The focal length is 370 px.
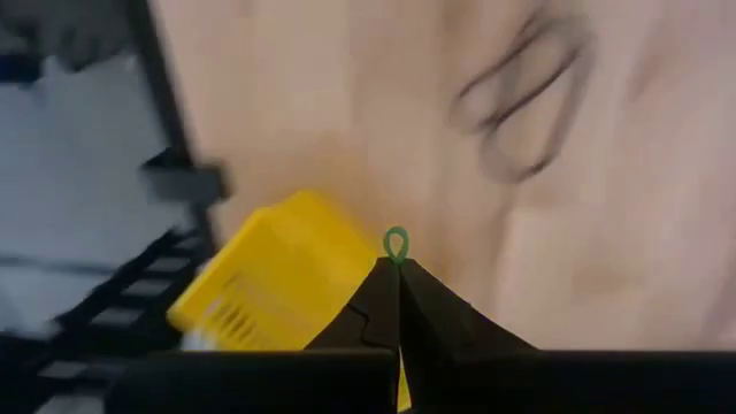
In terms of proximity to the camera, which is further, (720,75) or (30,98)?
(30,98)

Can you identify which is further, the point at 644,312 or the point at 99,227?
the point at 99,227

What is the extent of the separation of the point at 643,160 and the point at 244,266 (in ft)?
0.762

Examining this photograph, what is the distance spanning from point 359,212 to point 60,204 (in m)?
1.021

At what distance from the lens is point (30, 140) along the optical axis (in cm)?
83.2

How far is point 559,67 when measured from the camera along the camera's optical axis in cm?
17.8

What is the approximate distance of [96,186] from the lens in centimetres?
86.9

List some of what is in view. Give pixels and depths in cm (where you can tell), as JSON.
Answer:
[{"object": "yellow tray", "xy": [270, 292], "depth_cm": 25.4}, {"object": "thin green rubber band", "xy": [397, 244]}]

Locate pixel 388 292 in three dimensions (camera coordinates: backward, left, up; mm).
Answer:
(-82, -5, -18)

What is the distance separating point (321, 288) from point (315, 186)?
6.7 centimetres

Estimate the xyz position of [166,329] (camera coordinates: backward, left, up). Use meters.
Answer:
(-0.355, 0.190, -0.115)

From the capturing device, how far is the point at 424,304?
77 millimetres

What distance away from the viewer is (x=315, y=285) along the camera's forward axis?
0.244 metres

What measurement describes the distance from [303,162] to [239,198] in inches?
2.14

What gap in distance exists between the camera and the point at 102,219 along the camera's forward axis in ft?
3.039

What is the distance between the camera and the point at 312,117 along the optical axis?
0.212 metres

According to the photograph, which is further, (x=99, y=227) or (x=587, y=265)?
(x=99, y=227)

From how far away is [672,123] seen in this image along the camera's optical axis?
0.182 m
